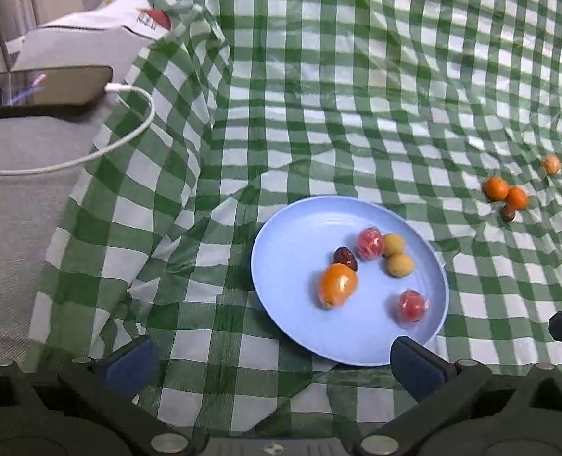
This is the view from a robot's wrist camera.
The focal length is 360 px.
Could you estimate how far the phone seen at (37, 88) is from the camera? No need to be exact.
10 in.
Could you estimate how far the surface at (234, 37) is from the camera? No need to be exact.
22 in.
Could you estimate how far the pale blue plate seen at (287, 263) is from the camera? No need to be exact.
14 in.
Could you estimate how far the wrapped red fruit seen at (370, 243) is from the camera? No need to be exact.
14 in.
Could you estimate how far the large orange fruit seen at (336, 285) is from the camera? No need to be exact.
12 in.
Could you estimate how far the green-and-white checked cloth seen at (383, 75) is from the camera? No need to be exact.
23 in.
